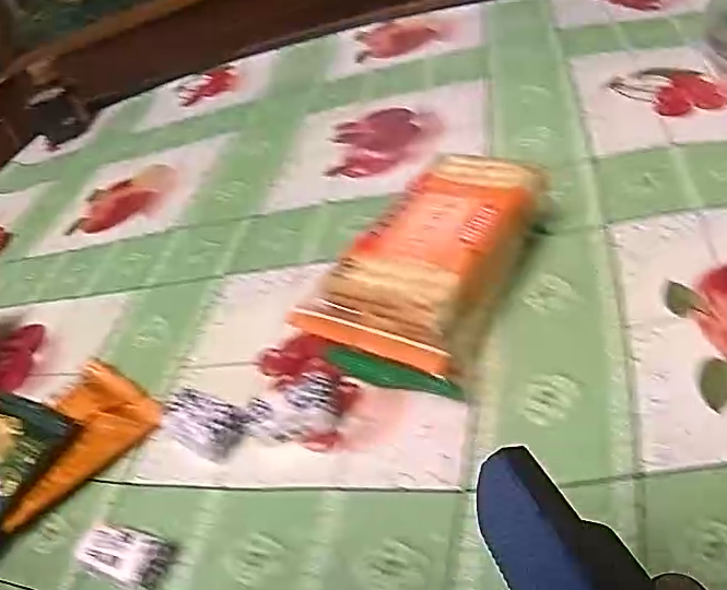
- foreground pick, the spot at pixel x=353, y=118 vs the spot at pixel x=508, y=150: spot at pixel x=508, y=150
- depth of the spot at pixel x=473, y=318 (cm): 25.7
- less depth (the spot at pixel x=89, y=245 vs the spot at pixel x=488, y=391): spot at pixel x=488, y=391
- the spot at pixel x=109, y=535 range from camera (cm): 22.6
